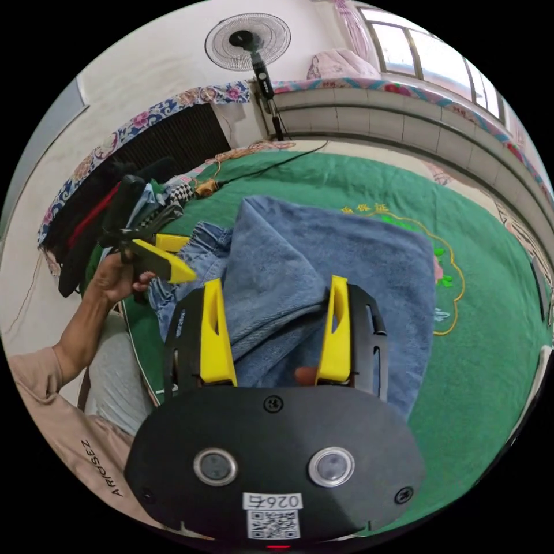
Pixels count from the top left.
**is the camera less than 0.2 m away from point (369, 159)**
nope

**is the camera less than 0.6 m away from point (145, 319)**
yep

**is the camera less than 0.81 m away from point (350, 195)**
yep

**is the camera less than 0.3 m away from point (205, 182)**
nope

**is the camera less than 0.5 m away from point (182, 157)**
nope

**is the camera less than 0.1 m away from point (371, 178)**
nope

